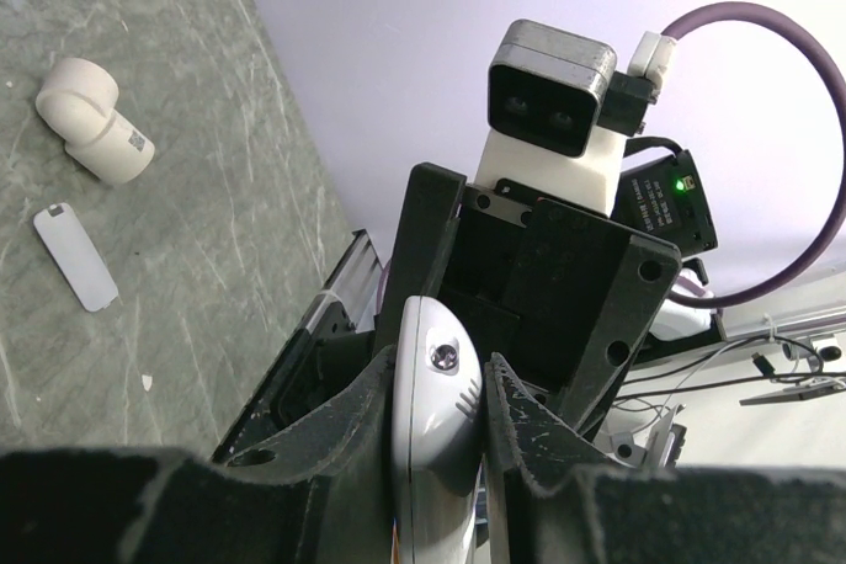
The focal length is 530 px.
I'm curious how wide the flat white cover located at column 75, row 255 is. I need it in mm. approx. 24 millimeters
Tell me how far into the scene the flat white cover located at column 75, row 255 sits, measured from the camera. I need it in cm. approx. 29.8 centimeters
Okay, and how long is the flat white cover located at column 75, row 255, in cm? approx. 6.1 centimeters
